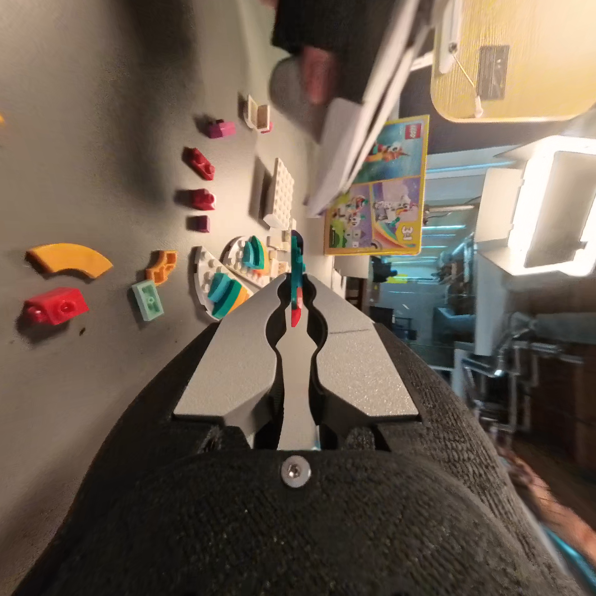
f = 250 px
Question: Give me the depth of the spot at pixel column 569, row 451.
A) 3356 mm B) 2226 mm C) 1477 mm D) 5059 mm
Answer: A)

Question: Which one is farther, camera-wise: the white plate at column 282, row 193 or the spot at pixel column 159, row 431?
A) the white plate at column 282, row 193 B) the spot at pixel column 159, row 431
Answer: A)

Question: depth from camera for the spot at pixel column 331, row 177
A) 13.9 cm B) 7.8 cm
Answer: A)

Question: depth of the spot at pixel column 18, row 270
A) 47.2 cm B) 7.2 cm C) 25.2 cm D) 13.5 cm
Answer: B)

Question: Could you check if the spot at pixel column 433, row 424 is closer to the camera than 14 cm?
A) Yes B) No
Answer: A)

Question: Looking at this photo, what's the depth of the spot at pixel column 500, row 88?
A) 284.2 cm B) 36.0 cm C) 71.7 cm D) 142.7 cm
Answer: B)

